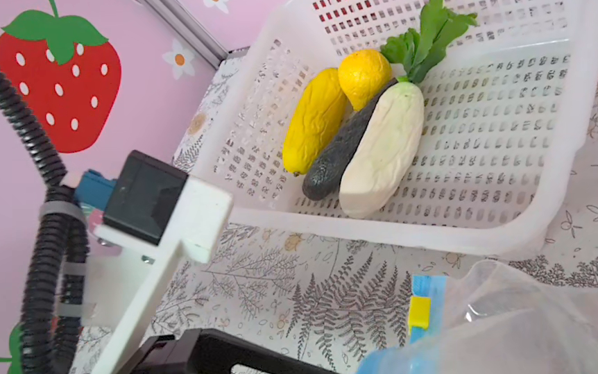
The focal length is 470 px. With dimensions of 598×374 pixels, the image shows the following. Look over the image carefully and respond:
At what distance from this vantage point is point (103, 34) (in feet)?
2.501

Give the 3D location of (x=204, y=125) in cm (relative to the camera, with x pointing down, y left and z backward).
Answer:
(-8.8, 14.4, -75.7)

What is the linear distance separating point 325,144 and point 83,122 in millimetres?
430

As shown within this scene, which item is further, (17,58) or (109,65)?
(109,65)

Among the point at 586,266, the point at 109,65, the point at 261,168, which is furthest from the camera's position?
the point at 109,65

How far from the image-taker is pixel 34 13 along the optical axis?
698mm

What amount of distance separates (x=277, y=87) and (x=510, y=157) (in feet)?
0.885

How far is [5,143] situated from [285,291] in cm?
46.1

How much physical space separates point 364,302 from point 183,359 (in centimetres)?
22.8

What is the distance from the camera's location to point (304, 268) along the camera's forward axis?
1.530 ft

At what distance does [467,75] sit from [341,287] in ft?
0.734

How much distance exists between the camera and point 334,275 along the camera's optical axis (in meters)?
0.437

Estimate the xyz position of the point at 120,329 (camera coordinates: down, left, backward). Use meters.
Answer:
(0.050, 0.066, -0.179)

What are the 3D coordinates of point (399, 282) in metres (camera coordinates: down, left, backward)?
(0.077, -0.087, -0.387)

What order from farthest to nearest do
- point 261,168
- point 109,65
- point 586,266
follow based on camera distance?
point 109,65
point 261,168
point 586,266

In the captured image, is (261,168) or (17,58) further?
(17,58)

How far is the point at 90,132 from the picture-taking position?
74.9cm

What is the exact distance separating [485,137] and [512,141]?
2.4 centimetres

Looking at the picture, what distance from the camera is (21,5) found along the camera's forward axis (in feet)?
2.257

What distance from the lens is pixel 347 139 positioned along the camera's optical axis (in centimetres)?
46.1

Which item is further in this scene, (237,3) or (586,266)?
(237,3)

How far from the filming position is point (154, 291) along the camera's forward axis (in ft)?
0.594

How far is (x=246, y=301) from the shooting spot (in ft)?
1.623
